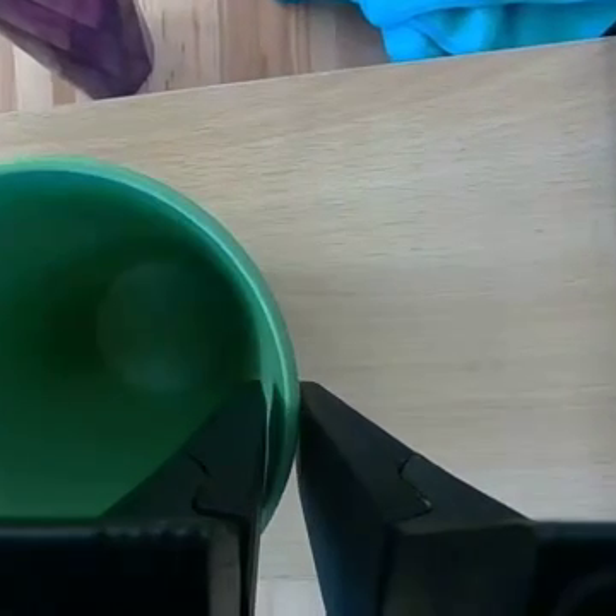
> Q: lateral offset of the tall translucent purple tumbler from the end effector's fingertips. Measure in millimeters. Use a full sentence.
Laterally, the tall translucent purple tumbler lies away from the gripper tips by 94 mm left.
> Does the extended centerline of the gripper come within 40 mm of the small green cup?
Nope
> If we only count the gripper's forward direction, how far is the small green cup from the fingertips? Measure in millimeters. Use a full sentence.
Ignoring sideways offset, the small green cup is ahead of the fingertips along the approach axis by 45 mm.
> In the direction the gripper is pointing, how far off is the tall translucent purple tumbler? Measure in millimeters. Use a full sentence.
Counting only the direction the gripper points, the tall translucent purple tumbler is ahead of the jaw tips by 233 mm.
